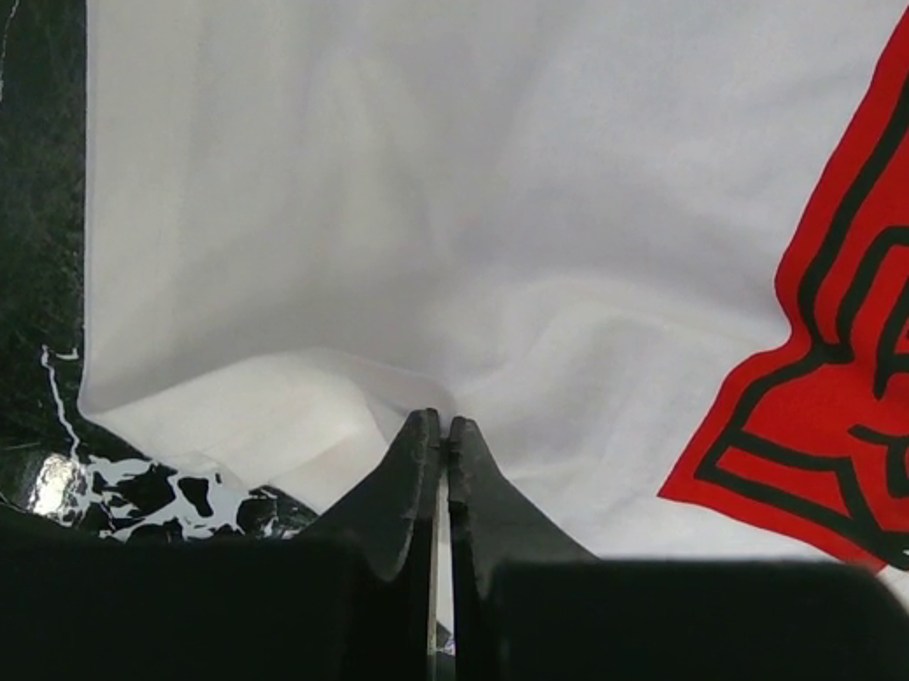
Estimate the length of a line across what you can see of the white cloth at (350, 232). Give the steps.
Real size ≈ 21.2 cm
Edge pixels: (88, 229), (789, 238)
Size in the image = sqrt((789 - 88)^2 + (238 - 229)^2) = 701 px
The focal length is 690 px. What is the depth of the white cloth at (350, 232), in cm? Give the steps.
Depth = focal length * real size / size in the image = 690 * 21.2 / 701 = 20.9 cm
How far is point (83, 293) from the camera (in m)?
0.20
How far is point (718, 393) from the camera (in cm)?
23.7
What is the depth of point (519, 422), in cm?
23.4
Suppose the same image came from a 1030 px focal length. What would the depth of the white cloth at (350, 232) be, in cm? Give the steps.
Depth = focal length * real size / size in the image = 1030 * 21.2 / 701 = 31.1 cm
